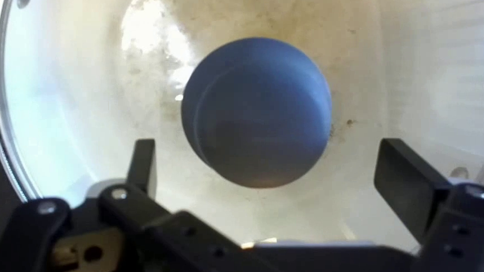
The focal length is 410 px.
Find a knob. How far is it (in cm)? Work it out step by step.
Pixel: (256, 112)
Opposite edges: (256, 37), (256, 188)
Span in the image = 188 − 37 = 151 px
True span ≈ 6.5 cm
Distance from the camera = focal length × true span ÷ span in the image = 410 × 6.5 ÷ 151 = 17.6 cm
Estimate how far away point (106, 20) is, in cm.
26.1
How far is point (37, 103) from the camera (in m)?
0.245
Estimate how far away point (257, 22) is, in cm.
26.4
